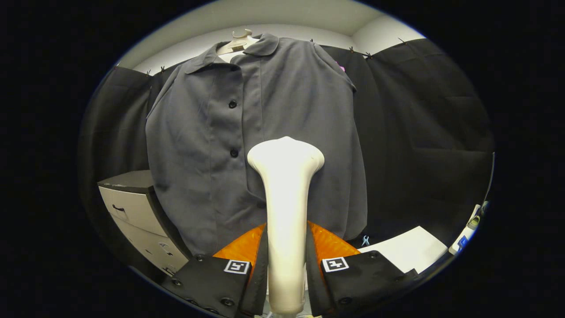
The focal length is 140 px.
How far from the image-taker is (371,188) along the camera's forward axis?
0.919m

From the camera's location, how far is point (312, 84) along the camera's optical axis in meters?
0.224

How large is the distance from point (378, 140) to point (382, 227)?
31.39 inches

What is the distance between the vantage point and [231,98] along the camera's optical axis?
22.6cm

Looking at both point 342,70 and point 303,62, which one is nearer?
point 342,70

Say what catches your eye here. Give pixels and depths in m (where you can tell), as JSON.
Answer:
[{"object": "white garment steamer", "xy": [285, 198], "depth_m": 0.124}, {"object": "pale hanger", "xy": [237, 40]}, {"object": "drawer cabinet", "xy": [132, 207]}, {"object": "grey button-up shirt", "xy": [207, 145], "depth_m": 0.232}, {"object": "small blue clip", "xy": [365, 240], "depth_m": 0.896}]

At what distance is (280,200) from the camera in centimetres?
12.4

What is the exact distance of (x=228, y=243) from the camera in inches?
9.35

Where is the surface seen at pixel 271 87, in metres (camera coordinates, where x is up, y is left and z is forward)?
(0.164, 0.027, 0.230)

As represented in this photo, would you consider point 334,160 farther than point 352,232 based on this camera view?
No

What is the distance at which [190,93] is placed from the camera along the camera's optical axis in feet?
0.724

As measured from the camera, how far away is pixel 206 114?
22.7 centimetres

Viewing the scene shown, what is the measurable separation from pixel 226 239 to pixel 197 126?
10.16 inches

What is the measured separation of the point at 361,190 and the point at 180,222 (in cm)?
38.7

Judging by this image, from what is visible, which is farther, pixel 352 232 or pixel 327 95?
pixel 352 232

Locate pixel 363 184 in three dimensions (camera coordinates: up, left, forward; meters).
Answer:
(-0.047, -0.164, 0.271)

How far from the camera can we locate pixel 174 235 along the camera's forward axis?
0.255 metres

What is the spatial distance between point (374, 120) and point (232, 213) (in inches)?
41.95
